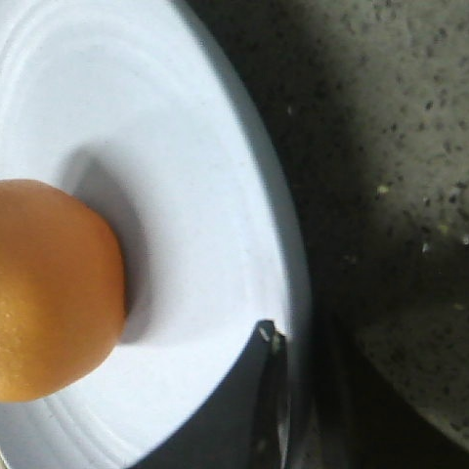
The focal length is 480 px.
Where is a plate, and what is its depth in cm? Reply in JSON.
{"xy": [113, 103], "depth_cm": 15.2}
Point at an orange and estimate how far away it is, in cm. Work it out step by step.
Pixel: (53, 315)
Edge pixels: (52, 187), (52, 392)
Apparent span = 392 - 187 = 205 px
True span ~ 6.4 cm
Distance from the camera = focal length * true span / apparent span = 480 * 6.4 / 205 = 15.0 cm
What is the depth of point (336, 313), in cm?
13.0
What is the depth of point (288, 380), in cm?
10.1
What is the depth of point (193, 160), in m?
0.136
